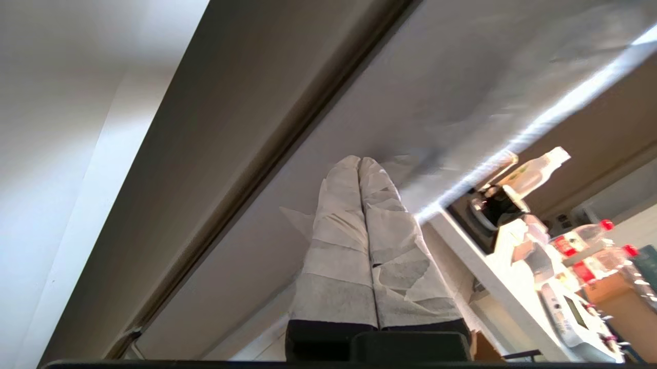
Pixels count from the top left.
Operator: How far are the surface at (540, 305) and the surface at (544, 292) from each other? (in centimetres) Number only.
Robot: 4.1
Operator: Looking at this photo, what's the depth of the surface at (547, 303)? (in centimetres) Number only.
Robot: 73.6
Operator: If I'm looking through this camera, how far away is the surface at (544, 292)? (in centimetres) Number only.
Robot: 75.9
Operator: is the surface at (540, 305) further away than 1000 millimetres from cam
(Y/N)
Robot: N.
